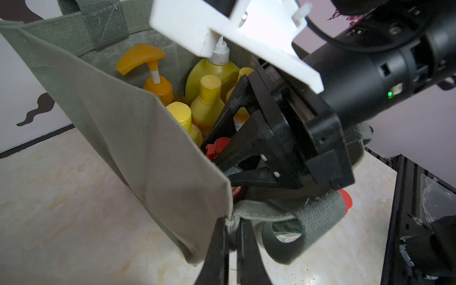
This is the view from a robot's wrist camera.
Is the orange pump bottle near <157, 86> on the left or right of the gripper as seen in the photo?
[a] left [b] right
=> a
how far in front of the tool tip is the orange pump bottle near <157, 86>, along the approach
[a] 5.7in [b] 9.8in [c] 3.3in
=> a
